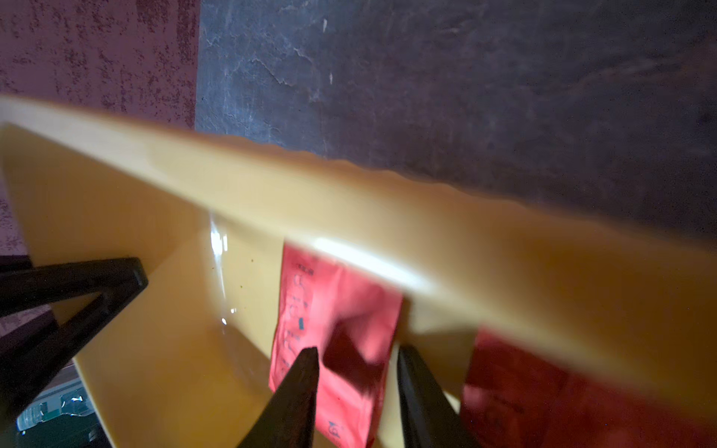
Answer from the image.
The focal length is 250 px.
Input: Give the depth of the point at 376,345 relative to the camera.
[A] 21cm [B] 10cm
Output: B
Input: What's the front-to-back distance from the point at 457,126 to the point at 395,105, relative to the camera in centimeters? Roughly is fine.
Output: 2cm
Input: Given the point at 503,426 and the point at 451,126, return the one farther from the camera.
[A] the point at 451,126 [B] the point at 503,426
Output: A
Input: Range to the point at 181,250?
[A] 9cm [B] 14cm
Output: B
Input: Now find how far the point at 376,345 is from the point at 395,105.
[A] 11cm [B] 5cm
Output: A
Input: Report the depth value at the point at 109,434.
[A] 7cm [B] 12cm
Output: B
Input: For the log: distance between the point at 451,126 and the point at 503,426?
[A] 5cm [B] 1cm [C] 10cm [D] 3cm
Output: C
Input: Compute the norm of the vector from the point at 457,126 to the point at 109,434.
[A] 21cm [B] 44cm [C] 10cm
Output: A
